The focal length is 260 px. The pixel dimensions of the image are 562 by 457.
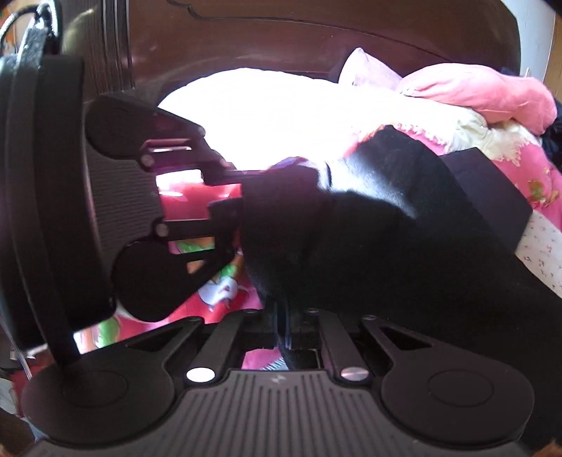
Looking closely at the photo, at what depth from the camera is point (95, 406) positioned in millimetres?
37

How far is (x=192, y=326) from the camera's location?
0.078m

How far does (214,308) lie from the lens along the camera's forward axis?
0.170m

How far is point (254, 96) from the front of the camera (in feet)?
1.019

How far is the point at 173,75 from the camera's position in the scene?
0.371m

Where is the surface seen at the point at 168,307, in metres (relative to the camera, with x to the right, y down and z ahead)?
(-0.059, 0.040, 0.130)

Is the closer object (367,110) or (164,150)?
(164,150)

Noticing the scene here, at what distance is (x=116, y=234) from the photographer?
0.374ft

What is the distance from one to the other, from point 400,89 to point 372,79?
0.245ft

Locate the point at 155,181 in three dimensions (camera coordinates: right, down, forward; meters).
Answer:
(-0.070, -0.031, 0.137)

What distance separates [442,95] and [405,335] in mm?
462

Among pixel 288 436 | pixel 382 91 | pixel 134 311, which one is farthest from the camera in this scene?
pixel 382 91

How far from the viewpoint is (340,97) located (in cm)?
32.6

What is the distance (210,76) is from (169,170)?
25.6 centimetres

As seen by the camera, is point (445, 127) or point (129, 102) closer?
point (129, 102)

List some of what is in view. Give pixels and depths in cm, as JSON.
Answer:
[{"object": "white-and-pink quilt", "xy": [281, 111], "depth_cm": 29.9}, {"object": "pink pillow", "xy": [473, 91], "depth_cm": 31.4}, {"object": "lilac pillow", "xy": [365, 67], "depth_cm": 43.5}]

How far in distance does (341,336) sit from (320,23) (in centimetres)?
53.9

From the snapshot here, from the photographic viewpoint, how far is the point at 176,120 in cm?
15.1
